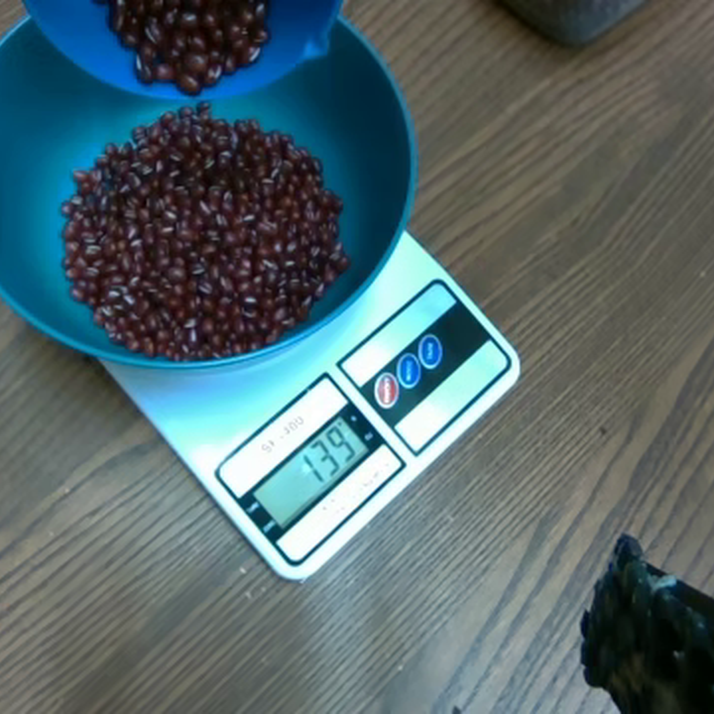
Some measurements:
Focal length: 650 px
Lateral shift needed to align the end effector with the teal bowl at <42, 112> (inches)? Roughly is fine. left: 4
pointing at the bright blue scoop at <306, 46>: required horizontal and vertical move
Measure in inches. Roughly is fine. right: 0, up: 3
Tell me the along-axis distance from the gripper's tips to the bright blue scoop at <306, 46>. Measure in inches. Roughly is fine. Just the number. 5
What's the spacing between the jaw tips and the white scale at <306, 429> (inches)? Roughly is fine. Just the number. 8
